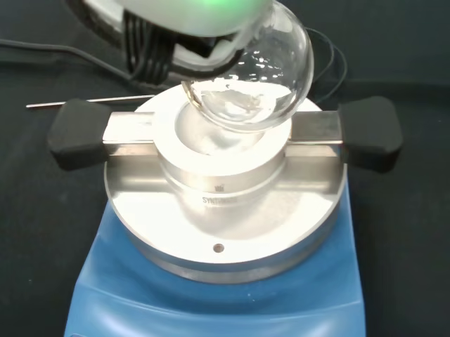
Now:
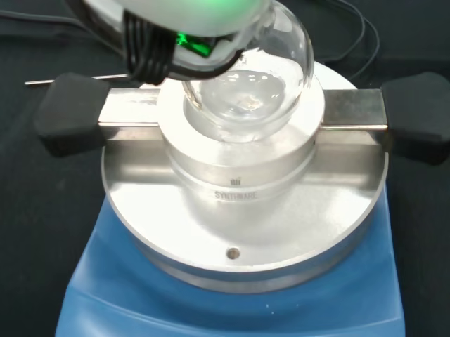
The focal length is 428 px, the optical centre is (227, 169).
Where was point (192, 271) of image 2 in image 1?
[184, 264]
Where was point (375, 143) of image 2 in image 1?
[334, 155]
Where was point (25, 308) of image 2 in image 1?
[33, 308]
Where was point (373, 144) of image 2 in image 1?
[333, 156]
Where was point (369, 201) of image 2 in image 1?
[331, 202]
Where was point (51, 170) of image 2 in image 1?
[53, 185]
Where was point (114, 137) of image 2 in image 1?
[115, 153]
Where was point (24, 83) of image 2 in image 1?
[26, 106]
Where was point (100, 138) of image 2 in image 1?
[104, 154]
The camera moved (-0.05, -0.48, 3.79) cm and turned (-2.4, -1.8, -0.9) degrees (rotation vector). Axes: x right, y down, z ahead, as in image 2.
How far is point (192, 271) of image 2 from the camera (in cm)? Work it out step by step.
Match in image 1: (184, 264)
Lens distortion: small
With the camera's turn undone = (184, 264) rotated by (2.4, 1.8, 0.9) degrees = (197, 245)
Disparity in y = 245 − 271 = -26 px
Pixels from centre = 245 − 169 = 76 px
Depth = (focal length × move down − pixels from centre × move ahead) / disparity = (428 × (-0.48) − 76 × 3.79) / (-26) = (-205.44 − 288.04) / (-26) = -493.48 / (-26) = 19.0 cm
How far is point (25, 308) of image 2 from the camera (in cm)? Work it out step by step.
Match in image 1: (33, 308)
Lens distortion: small
With the camera's turn undone = (33, 308) rotated by (2.4, 1.8, 0.9) degrees = (49, 284)
Disparity in x = 49 − 25 = 24 px
Pixels from centre = 49 − 227 = -178 px
Depth = (focal length × move right − pixels from centre × move ahead) / disparity = (428 × (-0.05) − (-178) × 3.79) / 24 = (-21.4 − (-674.62)) / 24 = 653.22 / 24 = 27.2 cm
